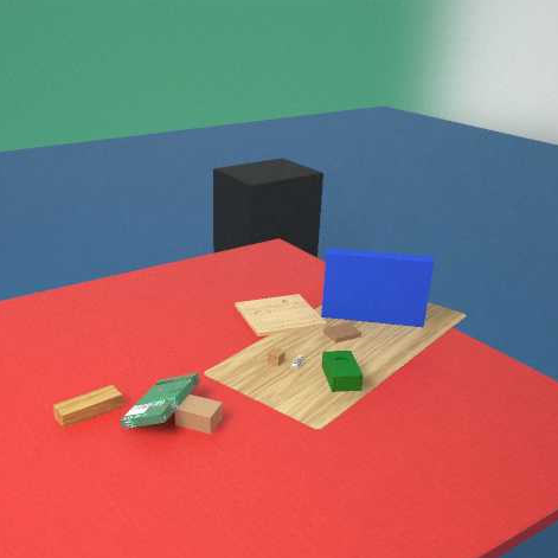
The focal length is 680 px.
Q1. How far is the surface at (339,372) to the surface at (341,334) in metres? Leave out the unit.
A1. 0.18

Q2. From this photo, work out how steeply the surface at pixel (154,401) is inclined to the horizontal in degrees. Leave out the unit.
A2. 24

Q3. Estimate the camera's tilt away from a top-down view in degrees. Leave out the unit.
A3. 66

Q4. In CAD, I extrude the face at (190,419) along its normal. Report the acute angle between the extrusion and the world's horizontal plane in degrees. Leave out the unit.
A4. 1

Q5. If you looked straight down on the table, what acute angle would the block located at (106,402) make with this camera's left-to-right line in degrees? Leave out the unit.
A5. 39

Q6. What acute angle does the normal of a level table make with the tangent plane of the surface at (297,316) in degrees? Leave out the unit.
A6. 90

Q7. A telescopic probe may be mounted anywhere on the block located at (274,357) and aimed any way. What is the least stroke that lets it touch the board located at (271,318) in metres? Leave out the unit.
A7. 0.09

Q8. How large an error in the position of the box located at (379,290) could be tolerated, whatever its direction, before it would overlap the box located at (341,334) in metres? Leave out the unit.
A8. 0.03

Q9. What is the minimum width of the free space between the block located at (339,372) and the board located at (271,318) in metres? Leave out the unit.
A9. 0.14

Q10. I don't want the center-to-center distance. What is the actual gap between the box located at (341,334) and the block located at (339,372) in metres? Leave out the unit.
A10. 0.08

